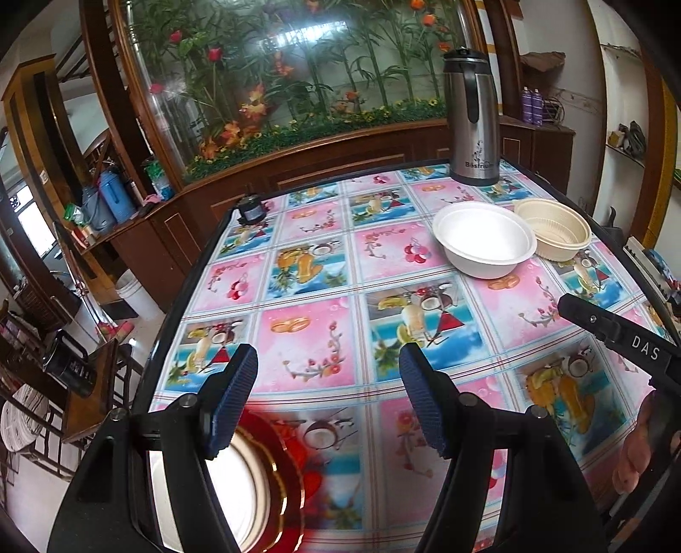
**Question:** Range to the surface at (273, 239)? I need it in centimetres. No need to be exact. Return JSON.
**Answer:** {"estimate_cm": 51}

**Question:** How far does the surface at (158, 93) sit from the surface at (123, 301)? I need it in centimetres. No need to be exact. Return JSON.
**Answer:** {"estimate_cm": 156}

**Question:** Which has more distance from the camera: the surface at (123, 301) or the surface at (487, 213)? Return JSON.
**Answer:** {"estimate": "surface at (123, 301)"}

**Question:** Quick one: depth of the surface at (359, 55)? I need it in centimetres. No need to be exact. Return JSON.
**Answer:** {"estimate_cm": 93}

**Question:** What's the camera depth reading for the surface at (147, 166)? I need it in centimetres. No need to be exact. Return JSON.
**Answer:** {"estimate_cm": 109}

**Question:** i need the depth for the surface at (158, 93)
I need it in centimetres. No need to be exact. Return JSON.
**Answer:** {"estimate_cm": 92}

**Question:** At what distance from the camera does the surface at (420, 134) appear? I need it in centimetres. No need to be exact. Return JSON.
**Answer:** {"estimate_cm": 113}

